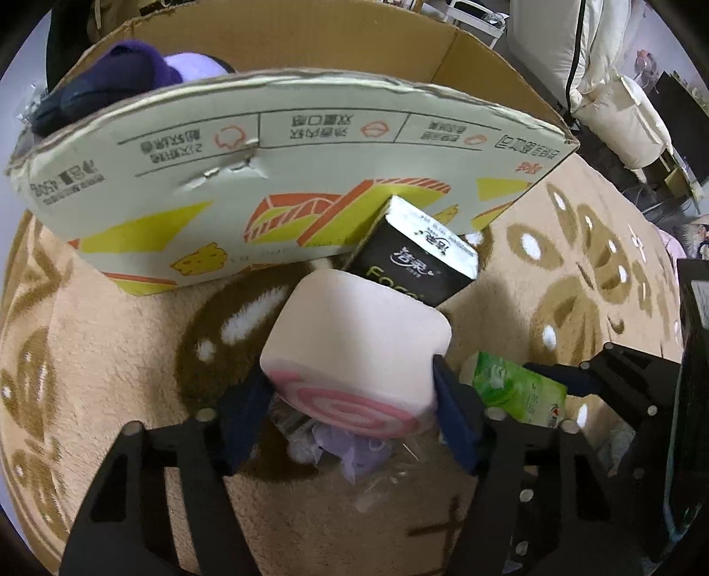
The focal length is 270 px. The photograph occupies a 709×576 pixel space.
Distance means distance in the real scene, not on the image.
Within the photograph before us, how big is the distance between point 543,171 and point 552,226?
6.40 inches

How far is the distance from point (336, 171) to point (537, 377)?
15.2 cm

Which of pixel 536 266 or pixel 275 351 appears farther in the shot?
pixel 536 266

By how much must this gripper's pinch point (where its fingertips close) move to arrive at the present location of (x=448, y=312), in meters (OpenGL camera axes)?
(0.063, 0.020, -0.039)

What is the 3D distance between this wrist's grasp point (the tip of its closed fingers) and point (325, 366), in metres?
0.042

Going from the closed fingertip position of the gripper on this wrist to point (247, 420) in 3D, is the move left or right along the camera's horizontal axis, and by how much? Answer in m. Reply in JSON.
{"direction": "left", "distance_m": 0.034}

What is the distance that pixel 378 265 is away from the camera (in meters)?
0.117

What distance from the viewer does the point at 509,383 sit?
0.408ft

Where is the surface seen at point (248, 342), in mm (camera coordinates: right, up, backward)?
(-53, -28, -134)

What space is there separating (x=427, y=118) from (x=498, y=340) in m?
0.157

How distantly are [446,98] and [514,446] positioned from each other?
101mm

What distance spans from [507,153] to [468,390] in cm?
10.0

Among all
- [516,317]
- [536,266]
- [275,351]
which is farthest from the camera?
[536,266]

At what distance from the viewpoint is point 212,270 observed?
0.125 meters

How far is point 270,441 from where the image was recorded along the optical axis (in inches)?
4.75

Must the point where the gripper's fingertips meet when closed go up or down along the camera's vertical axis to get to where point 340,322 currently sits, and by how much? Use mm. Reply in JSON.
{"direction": "up", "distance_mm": 23}

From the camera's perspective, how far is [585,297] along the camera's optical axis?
21.3 cm

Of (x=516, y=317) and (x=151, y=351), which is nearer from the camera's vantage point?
(x=151, y=351)

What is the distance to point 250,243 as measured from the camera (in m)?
0.113

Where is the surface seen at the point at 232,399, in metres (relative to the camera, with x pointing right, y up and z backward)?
(-0.040, -0.038, -0.082)

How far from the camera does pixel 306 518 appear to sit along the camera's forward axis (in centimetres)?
10.9

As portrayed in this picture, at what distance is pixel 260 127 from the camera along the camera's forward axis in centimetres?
5.7

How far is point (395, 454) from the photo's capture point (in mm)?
133

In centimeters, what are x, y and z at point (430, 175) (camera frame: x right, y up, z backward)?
(3.2, 4.6, -10.2)

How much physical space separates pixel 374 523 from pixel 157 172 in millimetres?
190

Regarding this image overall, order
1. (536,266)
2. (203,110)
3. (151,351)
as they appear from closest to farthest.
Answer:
(203,110) < (151,351) < (536,266)
